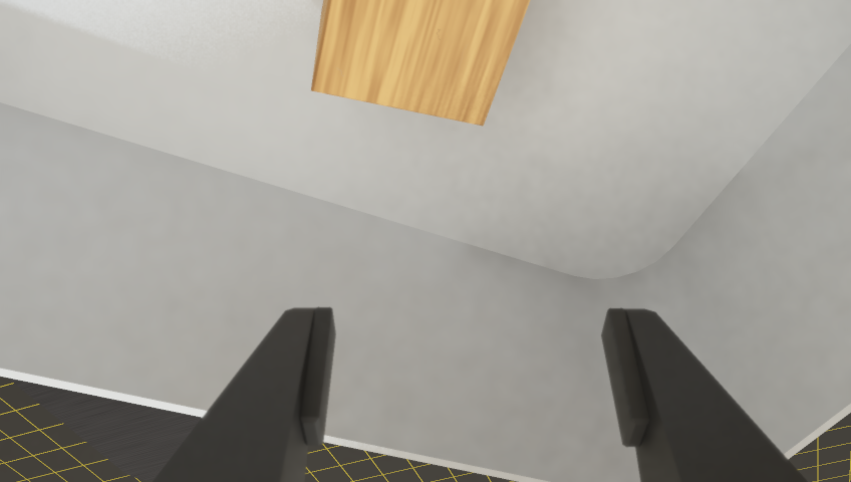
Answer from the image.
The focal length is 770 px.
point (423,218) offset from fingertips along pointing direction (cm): 11.7
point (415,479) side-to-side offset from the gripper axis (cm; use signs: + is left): +1.1
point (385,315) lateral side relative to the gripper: left
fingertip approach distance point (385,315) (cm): 7.4
